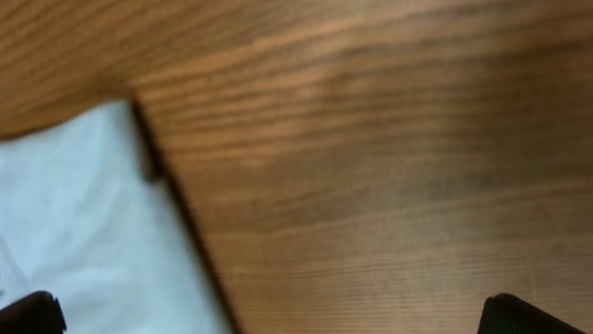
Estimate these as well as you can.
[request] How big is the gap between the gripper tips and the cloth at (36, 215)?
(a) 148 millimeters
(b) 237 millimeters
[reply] b
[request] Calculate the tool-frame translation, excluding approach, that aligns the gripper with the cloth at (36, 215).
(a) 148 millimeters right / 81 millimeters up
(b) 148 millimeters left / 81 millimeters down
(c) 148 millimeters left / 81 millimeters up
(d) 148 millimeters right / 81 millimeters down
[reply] b
